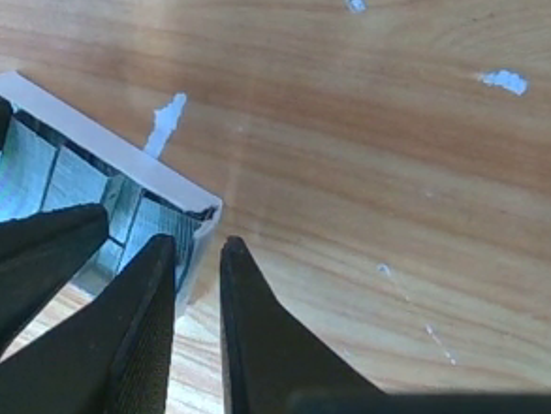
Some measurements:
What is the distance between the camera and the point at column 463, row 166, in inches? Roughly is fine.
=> 5 inches
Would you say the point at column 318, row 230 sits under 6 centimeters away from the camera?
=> No
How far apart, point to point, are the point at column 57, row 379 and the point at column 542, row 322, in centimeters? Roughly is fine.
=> 8 centimeters
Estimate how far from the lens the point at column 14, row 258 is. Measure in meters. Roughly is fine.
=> 0.12 meters
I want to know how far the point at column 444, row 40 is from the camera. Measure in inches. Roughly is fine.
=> 5 inches
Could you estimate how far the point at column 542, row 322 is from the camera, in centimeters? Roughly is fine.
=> 13 centimeters
